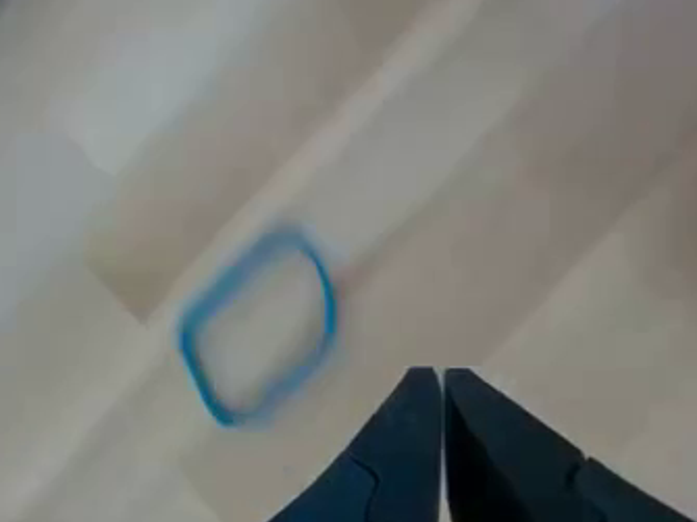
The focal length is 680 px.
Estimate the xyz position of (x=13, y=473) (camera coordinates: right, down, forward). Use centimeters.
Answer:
(-12.1, 7.7, 24.1)

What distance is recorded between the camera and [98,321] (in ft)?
0.798

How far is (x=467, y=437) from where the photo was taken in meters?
0.081

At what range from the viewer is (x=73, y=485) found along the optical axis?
23.6cm

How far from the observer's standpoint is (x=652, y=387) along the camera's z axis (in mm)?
200

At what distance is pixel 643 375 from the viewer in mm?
201

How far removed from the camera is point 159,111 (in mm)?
249

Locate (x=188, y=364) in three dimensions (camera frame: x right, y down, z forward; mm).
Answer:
(-56, 36, 234)

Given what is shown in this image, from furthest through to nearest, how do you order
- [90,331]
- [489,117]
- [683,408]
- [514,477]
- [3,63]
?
1. [3,63]
2. [90,331]
3. [489,117]
4. [683,408]
5. [514,477]

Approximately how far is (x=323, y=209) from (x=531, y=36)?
0.089 meters

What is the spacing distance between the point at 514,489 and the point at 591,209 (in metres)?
0.162

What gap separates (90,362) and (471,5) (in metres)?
0.182

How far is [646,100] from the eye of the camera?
211 millimetres

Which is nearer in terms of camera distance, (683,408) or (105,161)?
(683,408)

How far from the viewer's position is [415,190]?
0.224 metres

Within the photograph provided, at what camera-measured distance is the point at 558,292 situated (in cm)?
21.0

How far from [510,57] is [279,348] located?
0.404 feet

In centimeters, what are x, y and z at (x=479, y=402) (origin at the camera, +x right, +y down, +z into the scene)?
(1.8, 1.9, 9.0)

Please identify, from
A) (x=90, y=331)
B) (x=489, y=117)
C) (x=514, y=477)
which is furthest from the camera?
(x=90, y=331)

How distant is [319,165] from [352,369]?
0.230 feet

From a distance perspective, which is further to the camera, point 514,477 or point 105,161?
point 105,161

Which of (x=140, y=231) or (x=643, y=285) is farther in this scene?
(x=140, y=231)

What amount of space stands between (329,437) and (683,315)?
0.116 m
